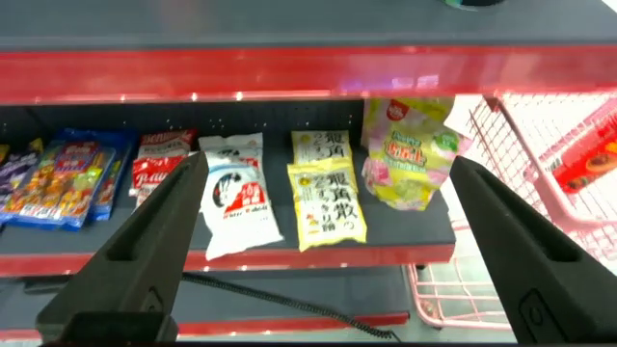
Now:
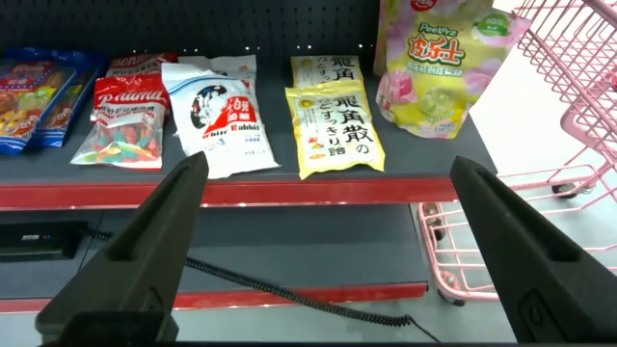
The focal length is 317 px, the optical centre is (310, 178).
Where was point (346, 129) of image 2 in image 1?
[336, 207]
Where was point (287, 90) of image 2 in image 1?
[289, 166]
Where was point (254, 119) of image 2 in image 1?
[262, 200]
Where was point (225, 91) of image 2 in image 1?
[240, 178]
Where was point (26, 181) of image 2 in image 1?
[85, 252]
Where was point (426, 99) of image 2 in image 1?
[400, 185]
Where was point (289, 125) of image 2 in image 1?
[291, 200]
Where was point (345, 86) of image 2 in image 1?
[336, 163]
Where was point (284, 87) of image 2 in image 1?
[286, 163]
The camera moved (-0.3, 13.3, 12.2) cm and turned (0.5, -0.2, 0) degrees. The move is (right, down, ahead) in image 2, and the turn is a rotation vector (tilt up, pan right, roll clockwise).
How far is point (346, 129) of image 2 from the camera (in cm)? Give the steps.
In image 1: (336, 207)
Lens distortion: small
Without the rotation = (336, 207) rotated by (-0.5, 0.2, 0) degrees = (337, 210)
Shift in y = 210 - 129 = 81 px
Pixels from centre = 210 - 178 = 32 px
Depth = (focal length × move down - pixels from centre × move ahead) / shift = (317 × 13.3 - 32 × 12.2) / 81 = (4216.1 - 390.4) / 81 = 3825.7 / 81 = 47.2 cm
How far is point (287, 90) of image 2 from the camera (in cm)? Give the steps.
In image 1: (289, 166)
Lens distortion: small
Without the rotation = (289, 166) rotated by (-0.5, 0.2, 0) degrees = (290, 169)
Shift in y = 169 - 90 = 79 px
Pixels from centre = 169 - 178 = -9 px
Depth = (focal length × move down - pixels from centre × move ahead) / shift = (317 × 13.3 - (-9) × 12.2) / 79 = (4216.1 - (-109.8)) / 79 = 4325.9 / 79 = 54.8 cm
